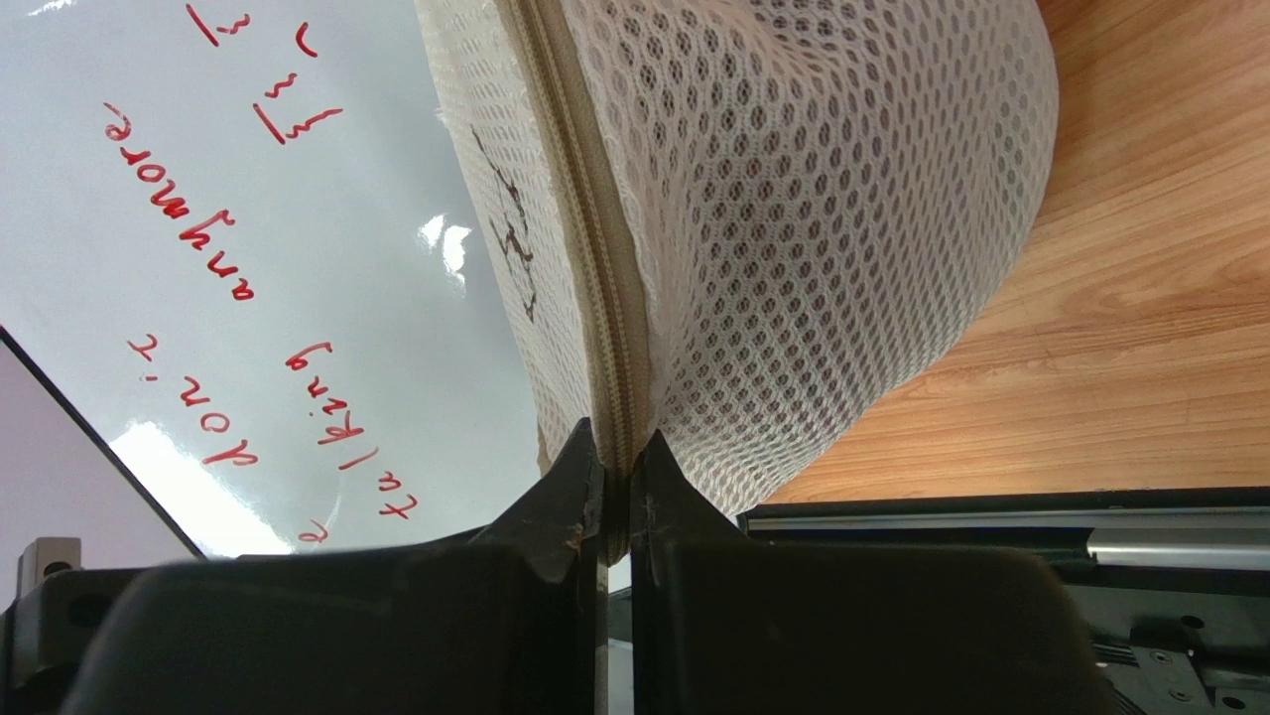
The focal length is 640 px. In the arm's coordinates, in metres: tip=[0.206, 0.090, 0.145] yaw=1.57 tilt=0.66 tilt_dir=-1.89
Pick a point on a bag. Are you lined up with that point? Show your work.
Bag: pixel (756, 165)
Spot straight below the gripper: (845, 212)
Offset right in the picture ≈ 0.019 m, ignoring height (the point only appears left of the landing spot because of the viewpoint)
Offset up in the picture ≈ 0.063 m
Picture right, in the arm's axes = (cos(yaw), sin(yaw)) = (cos(1.57), sin(1.57)) = (0.001, 1.000)
Picture up, in the arm's axes = (-sin(yaw), cos(yaw)) = (-1.000, 0.001)
Move = offset right × picture right + offset up × picture up = 0.019 × (0.001, 1.000) + 0.063 × (-1.000, 0.001) = (-0.063, 0.019) m
Target = tip + move = (0.206, 0.090) + (-0.063, 0.019) = (0.143, 0.109) m
Distance to move = √((-0.063)² + 0.019²) = 0.066 m
Lined up (within 0.02 m)? 0.066 ≥ 0.02, so no
